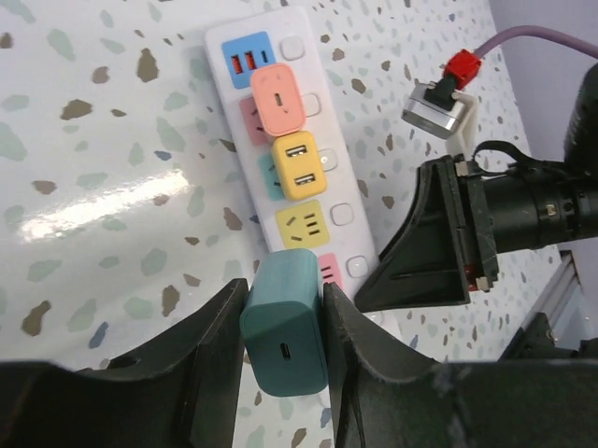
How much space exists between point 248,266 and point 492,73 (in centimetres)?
55.0

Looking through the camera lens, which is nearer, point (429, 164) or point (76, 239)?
point (76, 239)

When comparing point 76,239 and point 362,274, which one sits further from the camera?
point 362,274

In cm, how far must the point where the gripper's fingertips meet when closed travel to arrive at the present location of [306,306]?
3.0

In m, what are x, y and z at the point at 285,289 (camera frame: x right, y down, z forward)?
(-0.007, 0.022, 0.127)

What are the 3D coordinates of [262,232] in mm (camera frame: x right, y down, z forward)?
(-35, 5, 295)

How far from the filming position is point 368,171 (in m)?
0.381

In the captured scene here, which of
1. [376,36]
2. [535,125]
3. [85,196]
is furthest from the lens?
[535,125]

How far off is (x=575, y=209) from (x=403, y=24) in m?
0.326

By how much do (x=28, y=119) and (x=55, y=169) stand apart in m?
0.031

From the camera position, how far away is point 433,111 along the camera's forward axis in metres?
0.260

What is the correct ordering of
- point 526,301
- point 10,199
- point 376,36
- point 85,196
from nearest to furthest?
point 10,199 < point 85,196 < point 376,36 < point 526,301

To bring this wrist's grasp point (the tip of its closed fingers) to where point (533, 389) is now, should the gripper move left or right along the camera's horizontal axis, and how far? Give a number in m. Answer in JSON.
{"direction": "right", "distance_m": 0.028}

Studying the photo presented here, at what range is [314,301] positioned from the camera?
12.6 centimetres

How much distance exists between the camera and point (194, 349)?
8.0cm

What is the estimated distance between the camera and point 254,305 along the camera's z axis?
120 mm

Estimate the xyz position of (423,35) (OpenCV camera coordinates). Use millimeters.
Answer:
(157, -254, 476)

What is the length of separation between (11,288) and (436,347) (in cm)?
40.0

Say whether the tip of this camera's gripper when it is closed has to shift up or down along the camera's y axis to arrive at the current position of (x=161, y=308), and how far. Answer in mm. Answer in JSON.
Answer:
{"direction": "down", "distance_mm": 30}

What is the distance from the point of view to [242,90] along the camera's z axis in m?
0.261

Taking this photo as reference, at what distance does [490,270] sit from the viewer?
0.792 ft

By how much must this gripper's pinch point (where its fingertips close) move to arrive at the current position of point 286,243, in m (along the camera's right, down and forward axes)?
(-0.006, -0.013, 0.120)

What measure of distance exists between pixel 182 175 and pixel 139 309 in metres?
0.096

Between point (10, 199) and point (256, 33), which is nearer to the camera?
point (10, 199)

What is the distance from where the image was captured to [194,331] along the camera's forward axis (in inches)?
3.60

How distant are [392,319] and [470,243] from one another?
151 mm

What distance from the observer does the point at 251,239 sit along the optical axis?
0.289 metres
